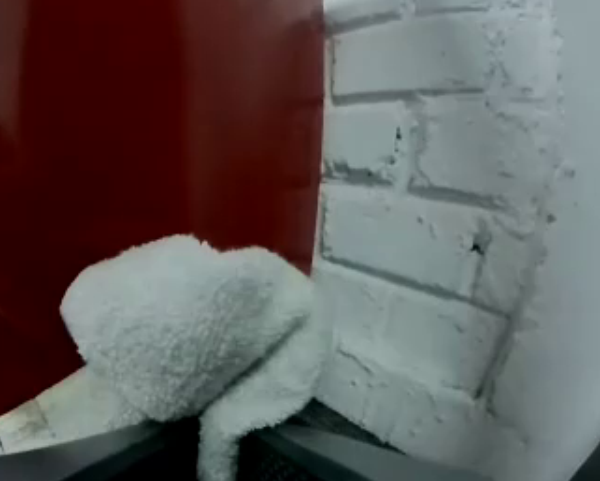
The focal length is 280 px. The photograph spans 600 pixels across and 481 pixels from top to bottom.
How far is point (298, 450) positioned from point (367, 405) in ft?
0.566

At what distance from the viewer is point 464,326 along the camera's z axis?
0.607 feet

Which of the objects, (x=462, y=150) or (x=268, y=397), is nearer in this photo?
(x=268, y=397)

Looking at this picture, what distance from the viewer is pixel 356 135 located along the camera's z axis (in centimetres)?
23.0

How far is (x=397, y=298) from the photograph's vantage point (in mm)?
219

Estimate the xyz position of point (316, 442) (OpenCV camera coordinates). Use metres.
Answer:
(0.008, 0.061, 0.075)

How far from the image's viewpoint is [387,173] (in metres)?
0.218

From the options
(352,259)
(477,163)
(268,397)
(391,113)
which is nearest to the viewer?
(268,397)

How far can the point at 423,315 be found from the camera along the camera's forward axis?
20.5 cm

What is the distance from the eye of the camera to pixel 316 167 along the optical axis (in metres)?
0.252

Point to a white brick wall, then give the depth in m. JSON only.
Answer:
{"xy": [434, 146], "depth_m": 0.192}

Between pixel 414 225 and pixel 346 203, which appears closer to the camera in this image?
pixel 414 225

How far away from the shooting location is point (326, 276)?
0.259 meters

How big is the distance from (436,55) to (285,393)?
0.730ft

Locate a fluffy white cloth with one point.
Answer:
(191, 328)

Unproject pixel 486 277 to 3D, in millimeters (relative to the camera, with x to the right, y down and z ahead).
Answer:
(123, 21, 178)

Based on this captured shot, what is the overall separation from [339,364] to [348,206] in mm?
134

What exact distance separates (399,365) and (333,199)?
145 millimetres

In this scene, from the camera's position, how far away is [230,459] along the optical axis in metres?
0.082
